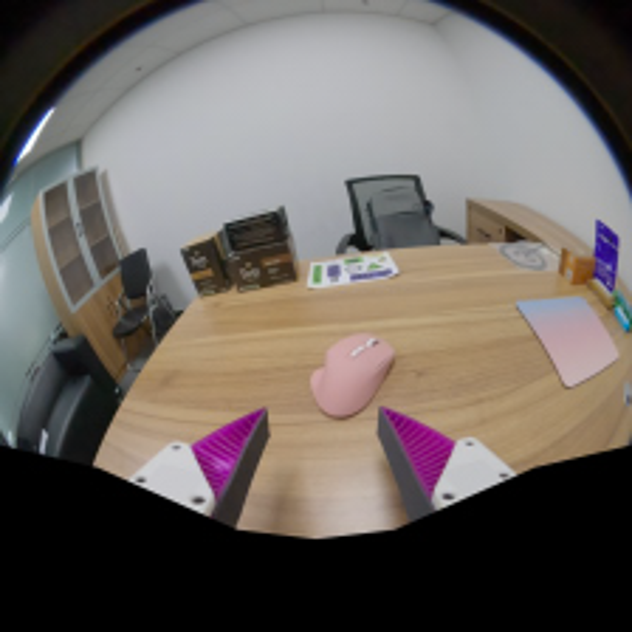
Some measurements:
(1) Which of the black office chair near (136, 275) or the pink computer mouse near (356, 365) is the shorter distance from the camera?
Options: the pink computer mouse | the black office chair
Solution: the pink computer mouse
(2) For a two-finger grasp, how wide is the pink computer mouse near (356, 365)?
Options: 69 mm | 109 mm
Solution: 69 mm
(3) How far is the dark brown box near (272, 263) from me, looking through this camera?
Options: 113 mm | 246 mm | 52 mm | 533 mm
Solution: 533 mm
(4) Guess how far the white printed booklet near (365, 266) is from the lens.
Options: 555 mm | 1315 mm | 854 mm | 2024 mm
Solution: 555 mm
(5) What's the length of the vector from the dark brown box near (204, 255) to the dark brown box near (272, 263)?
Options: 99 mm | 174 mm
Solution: 174 mm
